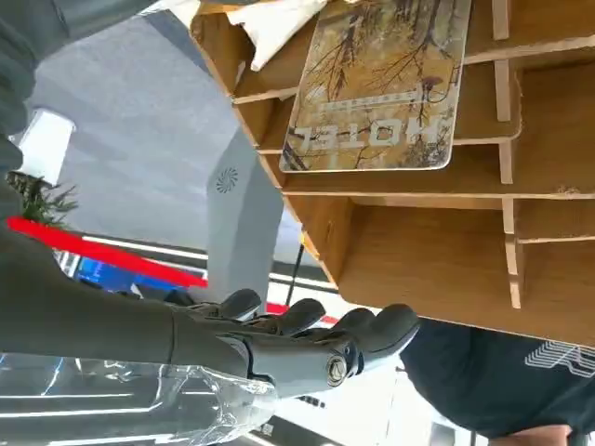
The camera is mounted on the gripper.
- What depth does the camera see point 480,115 at?
- Somewhere near 125 mm.
- Pick the farther one: the card at 378,88 or point 235,66.
- Point 235,66, I'd say.
- Distance of point 480,115 relative to the card at 378,88?
- Approximately 34 mm.
- In this picture, how far from the camera is point 488,390?
- Roughly 685 mm from the viewpoint.
- I need to know which of point 344,72 and point 273,59 is farther from the camera.
- Point 273,59.
